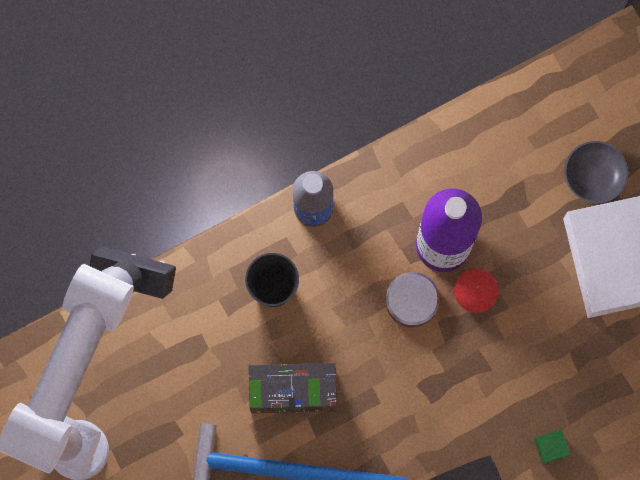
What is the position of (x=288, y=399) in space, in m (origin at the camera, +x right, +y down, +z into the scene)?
(-0.049, 0.246, 3.082)

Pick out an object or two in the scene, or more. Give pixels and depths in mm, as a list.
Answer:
- bottle [448, 229]: 2940 mm

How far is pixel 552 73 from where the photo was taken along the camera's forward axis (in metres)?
3.257

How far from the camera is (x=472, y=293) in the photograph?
3.128 meters

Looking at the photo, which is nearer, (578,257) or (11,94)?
(578,257)

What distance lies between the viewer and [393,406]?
10.365 ft

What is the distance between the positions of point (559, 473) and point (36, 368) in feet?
2.766

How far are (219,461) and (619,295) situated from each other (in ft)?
2.224

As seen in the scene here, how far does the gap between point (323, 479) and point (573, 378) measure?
0.428 m

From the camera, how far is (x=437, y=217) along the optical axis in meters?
2.942

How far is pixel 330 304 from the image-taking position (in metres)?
3.189

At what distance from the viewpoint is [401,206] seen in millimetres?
3218

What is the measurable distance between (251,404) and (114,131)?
124.3cm

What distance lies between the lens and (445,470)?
314.1 cm

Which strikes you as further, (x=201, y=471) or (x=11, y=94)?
(x=11, y=94)

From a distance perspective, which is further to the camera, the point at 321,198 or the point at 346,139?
the point at 346,139

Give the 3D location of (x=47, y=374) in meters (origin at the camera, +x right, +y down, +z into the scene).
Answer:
(-0.372, 0.183, 2.725)

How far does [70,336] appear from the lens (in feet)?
9.015
